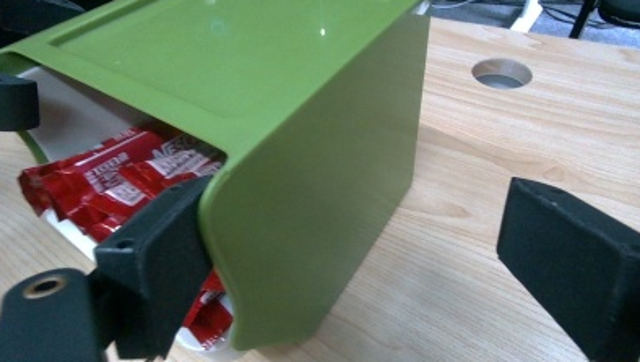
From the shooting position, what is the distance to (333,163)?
0.126 metres

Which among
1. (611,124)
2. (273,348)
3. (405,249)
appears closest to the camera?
(273,348)

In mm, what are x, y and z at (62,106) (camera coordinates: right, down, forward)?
(-119, -35, 162)

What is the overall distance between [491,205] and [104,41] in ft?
0.740

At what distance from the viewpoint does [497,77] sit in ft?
1.109

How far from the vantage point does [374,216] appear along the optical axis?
0.191 metres

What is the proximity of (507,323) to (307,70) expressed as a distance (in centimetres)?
15.7

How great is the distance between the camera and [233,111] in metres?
0.102

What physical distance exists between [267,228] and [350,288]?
0.107 metres

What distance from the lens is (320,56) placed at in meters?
0.113

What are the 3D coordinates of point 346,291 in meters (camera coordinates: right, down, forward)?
(0.015, 0.061, 0.195)

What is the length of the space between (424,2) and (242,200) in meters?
0.115

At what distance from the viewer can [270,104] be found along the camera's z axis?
9.8 centimetres

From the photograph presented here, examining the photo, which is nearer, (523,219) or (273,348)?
(523,219)

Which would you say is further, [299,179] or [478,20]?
[478,20]

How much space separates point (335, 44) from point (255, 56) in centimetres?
2.9

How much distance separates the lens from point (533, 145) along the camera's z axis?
0.829 ft

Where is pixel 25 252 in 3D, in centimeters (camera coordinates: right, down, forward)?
(-20.0, 4.8, 23.9)

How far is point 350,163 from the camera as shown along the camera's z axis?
0.457 ft

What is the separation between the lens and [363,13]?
0.138m

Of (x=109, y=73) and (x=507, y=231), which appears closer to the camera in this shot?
(x=507, y=231)

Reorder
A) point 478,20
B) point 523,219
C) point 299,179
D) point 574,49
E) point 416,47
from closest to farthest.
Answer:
point 523,219 < point 299,179 < point 416,47 < point 574,49 < point 478,20

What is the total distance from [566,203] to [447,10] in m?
1.944
